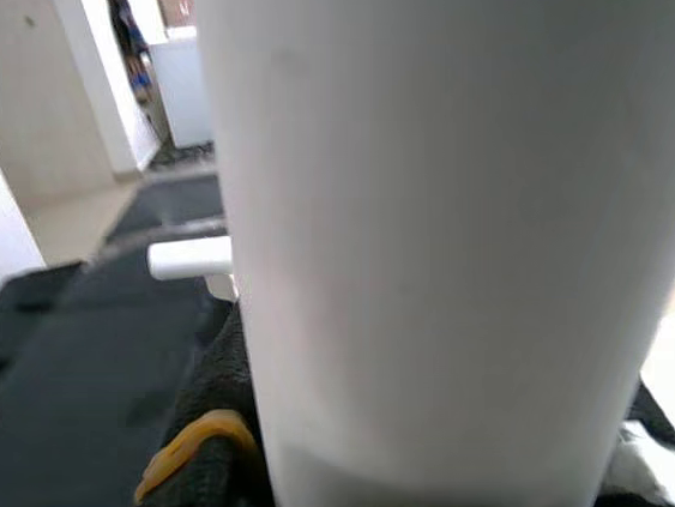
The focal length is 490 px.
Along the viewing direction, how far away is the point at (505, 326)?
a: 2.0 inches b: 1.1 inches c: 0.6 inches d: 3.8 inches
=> a: 2.0 inches
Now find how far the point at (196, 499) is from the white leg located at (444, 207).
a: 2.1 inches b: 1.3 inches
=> a: 2.1 inches
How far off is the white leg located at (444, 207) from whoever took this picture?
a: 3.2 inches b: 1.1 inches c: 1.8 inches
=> c: 1.8 inches
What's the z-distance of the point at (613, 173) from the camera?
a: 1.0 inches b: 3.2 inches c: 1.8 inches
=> c: 1.8 inches
